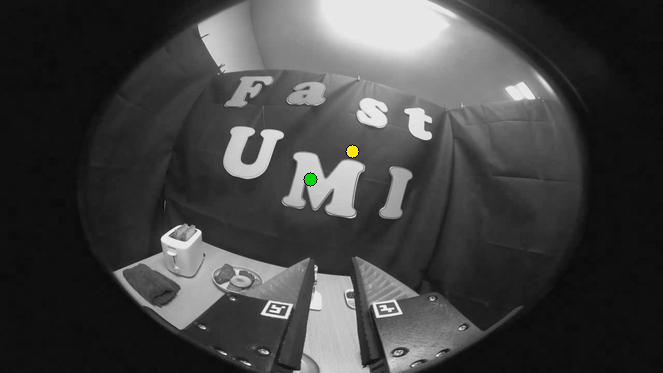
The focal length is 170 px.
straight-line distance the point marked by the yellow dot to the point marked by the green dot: 23.9 centimetres
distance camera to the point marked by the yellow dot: 73.6 centimetres
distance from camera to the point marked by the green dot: 71.5 centimetres
